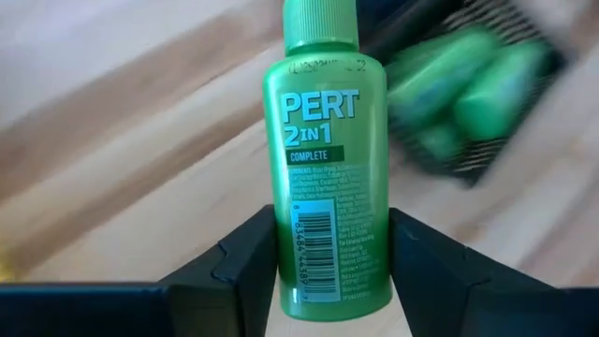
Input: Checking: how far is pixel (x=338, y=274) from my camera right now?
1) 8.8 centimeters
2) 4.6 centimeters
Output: 1
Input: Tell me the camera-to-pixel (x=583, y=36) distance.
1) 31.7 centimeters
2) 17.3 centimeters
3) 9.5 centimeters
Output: 1
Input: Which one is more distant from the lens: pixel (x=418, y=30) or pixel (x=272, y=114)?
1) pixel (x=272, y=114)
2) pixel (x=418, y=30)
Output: 2
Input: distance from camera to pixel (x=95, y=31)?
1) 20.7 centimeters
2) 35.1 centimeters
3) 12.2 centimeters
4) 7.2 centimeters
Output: 1
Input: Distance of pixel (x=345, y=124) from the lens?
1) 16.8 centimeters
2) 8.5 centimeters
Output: 2
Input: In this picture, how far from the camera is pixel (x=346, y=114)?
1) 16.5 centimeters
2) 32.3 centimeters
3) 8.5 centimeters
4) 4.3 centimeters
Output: 3
